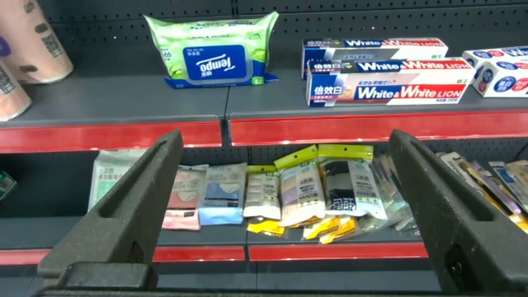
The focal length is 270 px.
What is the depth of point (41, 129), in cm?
40.3
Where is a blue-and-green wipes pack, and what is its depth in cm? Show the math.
Location: (209, 45)
Edges: (160, 52), (268, 48)
Span in the image = sqrt((268 - 160)^2 + (52 - 48)^2) = 108 px
Physical span ≈ 16.4 cm
Distance = focal length * physical span / span in the image = 270 * 16.4 / 108 = 41.0 cm
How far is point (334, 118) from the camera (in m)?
0.38
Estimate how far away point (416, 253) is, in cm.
68.1
